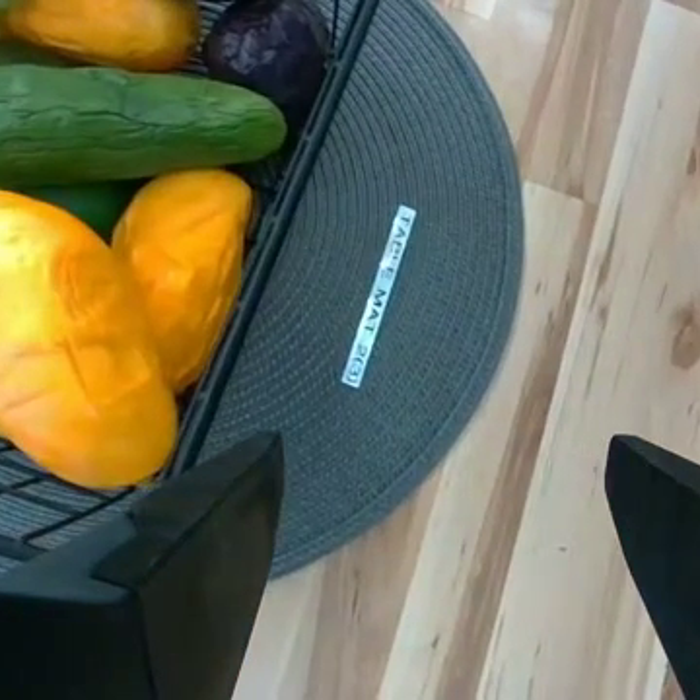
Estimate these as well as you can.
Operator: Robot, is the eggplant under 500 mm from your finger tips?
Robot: yes
